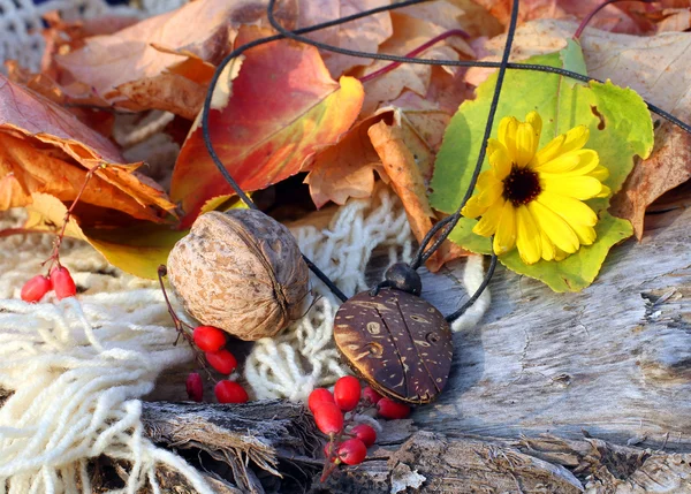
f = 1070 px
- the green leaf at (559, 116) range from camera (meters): 0.318
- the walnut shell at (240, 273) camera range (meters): 0.281
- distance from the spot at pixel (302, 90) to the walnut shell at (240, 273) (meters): 0.083
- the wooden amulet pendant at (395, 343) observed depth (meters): 0.278
